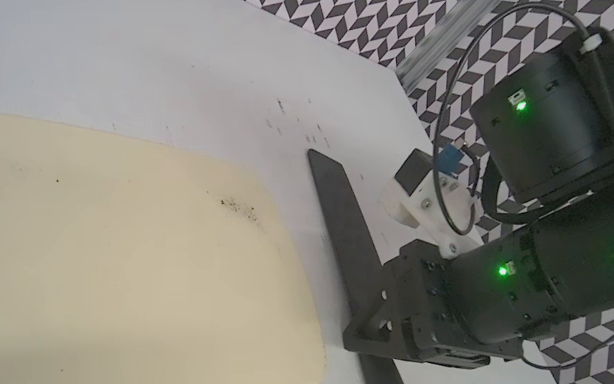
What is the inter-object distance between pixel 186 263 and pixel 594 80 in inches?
9.58

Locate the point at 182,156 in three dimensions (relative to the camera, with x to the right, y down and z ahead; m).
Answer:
(-0.105, -0.027, 0.386)

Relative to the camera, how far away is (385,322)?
13.76 inches

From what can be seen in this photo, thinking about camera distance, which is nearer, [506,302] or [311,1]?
[506,302]

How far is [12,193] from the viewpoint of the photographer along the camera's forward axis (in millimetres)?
253

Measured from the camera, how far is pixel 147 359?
0.846ft

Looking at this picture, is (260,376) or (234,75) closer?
(260,376)

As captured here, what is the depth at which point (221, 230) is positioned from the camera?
1.204ft

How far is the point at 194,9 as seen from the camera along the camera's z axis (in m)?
0.558

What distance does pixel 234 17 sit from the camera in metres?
0.622

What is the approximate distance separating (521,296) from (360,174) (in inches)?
12.53

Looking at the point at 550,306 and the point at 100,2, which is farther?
the point at 100,2

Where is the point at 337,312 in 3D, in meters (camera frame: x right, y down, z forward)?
(0.024, 0.099, 0.416)

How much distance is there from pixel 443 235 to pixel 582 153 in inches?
3.80

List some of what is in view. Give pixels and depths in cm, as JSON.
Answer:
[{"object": "cutting board", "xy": [61, 287], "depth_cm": 24.3}]

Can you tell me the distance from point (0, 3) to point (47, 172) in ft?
0.506

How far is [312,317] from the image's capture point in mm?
385

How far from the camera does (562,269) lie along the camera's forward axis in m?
0.284
